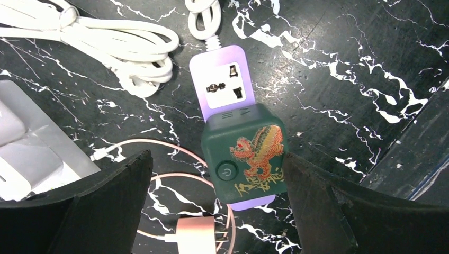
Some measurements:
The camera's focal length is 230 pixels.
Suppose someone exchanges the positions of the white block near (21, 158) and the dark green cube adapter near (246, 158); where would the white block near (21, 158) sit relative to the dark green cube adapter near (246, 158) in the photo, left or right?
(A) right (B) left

(A) right

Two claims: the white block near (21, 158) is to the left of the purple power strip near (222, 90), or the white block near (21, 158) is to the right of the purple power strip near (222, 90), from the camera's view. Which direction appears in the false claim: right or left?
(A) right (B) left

(A) right

